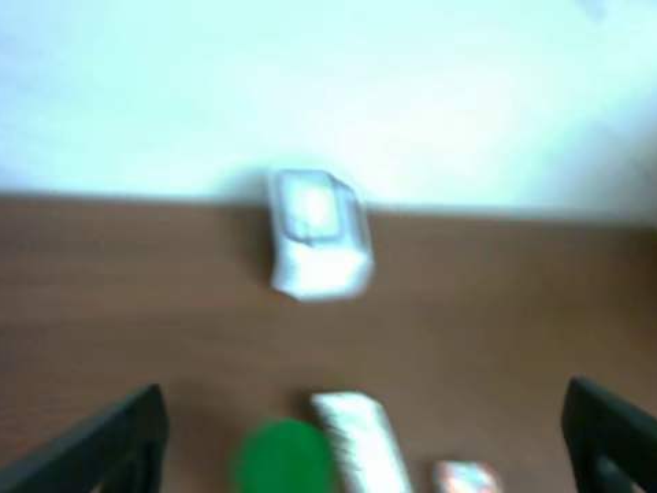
How much lateral travel brings the tool tip in line with the green round lid seen at (x=286, y=460)? (Unit: centimetres) -> 5.8 cm left
How far ahead along the tool axis is the green round lid seen at (x=286, y=460) from the TCP? (Unit: centimetres) -> about 14.7 cm
